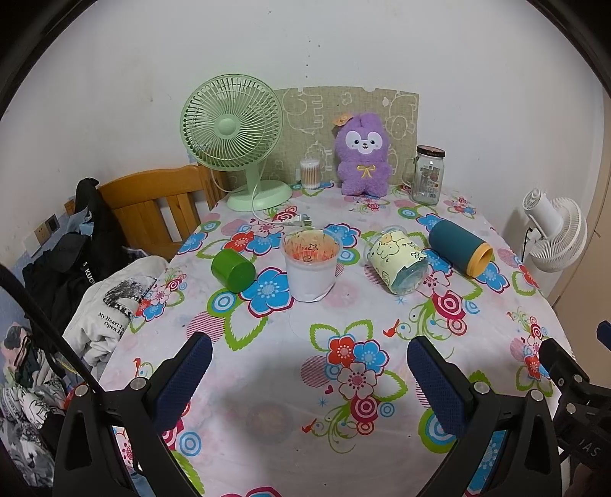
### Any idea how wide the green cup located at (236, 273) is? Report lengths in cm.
6.7 cm

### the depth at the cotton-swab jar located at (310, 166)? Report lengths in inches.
23.0 in

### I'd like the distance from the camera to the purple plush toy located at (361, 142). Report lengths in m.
0.505 m

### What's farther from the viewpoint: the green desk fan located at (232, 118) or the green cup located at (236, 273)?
The green desk fan

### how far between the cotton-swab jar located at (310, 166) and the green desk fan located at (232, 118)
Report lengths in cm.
26.7 cm

